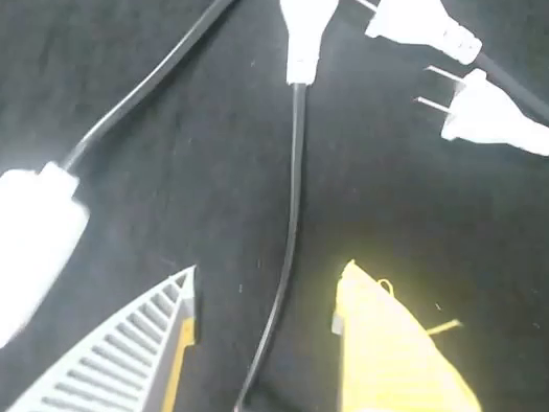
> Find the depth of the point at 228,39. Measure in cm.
About 15.8 centimetres from the camera.
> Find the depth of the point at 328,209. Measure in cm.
About 16.5 centimetres from the camera.
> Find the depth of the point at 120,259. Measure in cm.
About 15.9 centimetres from the camera.
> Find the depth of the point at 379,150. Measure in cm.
About 16.5 centimetres from the camera.
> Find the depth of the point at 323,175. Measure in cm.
About 16.4 centimetres from the camera.
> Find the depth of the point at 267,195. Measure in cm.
About 16.2 centimetres from the camera.
